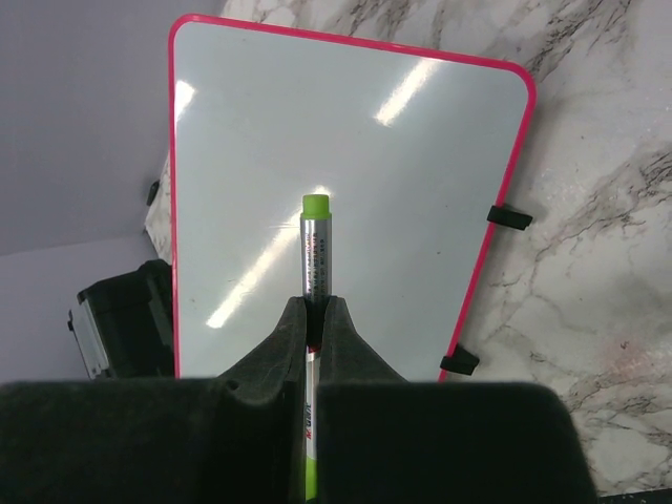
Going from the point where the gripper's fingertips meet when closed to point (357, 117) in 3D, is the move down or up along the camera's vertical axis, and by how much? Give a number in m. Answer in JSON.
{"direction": "up", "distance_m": 0.130}

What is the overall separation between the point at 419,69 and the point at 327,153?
9.8cm

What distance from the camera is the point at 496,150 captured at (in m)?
0.315

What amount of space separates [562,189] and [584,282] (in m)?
0.076

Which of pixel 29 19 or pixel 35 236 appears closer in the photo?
pixel 29 19

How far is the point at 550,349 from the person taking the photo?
0.353 meters

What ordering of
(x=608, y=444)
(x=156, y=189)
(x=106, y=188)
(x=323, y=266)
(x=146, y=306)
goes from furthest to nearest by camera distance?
(x=156, y=189) > (x=106, y=188) > (x=146, y=306) > (x=608, y=444) > (x=323, y=266)

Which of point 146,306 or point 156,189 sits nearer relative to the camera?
point 146,306

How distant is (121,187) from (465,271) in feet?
2.345

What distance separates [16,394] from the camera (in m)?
0.036

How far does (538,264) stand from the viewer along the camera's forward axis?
0.347m

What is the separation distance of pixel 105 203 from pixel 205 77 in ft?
1.942

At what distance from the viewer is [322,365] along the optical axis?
0.088 m

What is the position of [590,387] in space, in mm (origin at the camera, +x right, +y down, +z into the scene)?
(207, 110, 336)

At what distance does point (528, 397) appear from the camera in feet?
0.113

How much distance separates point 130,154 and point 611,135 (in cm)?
73.8

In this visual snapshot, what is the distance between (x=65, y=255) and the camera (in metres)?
0.859

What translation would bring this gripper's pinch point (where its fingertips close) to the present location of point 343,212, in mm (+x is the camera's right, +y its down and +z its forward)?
(11, -57, 217)

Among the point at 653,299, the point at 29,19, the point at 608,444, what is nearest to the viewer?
the point at 653,299

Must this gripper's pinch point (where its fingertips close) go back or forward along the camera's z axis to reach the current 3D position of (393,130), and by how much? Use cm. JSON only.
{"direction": "forward", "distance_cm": 18.0}

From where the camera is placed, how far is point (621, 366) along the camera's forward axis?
0.318m

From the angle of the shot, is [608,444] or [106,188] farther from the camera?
[106,188]

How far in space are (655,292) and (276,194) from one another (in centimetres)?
30.7

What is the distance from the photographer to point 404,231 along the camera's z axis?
359mm

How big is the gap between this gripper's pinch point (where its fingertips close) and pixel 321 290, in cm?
1.1

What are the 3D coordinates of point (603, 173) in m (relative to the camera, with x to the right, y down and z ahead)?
(0.196, -0.060, 0.302)

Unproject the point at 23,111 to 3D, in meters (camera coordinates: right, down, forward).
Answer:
(-0.437, -0.197, 0.565)
